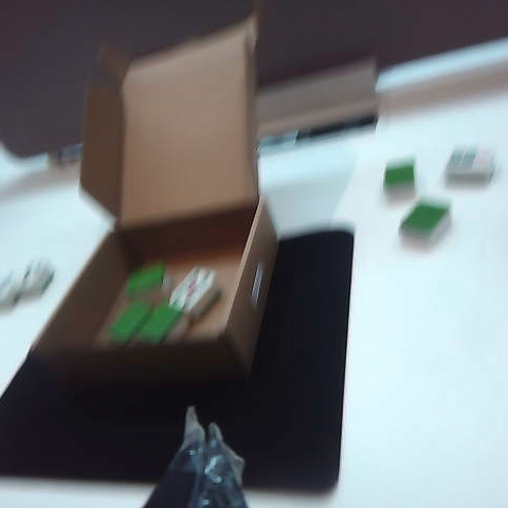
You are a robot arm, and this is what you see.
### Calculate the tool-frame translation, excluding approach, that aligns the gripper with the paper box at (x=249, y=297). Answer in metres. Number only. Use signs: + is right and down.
(0.003, 0.181)

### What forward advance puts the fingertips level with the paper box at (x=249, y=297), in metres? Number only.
0.287

